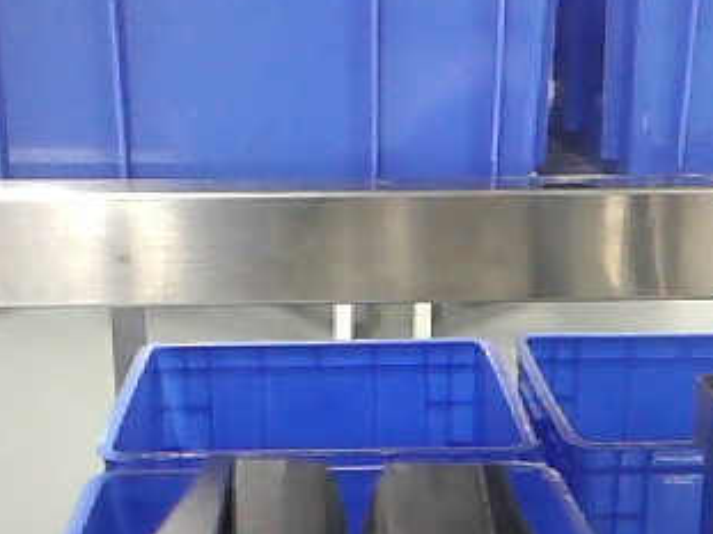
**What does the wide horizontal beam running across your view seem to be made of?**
Brushed metal, likely stainless steel

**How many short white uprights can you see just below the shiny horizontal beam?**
Two

**Report the depth value at the shelf rail near [413, 241].**
579 mm

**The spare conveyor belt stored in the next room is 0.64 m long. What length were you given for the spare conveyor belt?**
0.64 m

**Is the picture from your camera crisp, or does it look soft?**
It looks rather soft, with little fine detail.

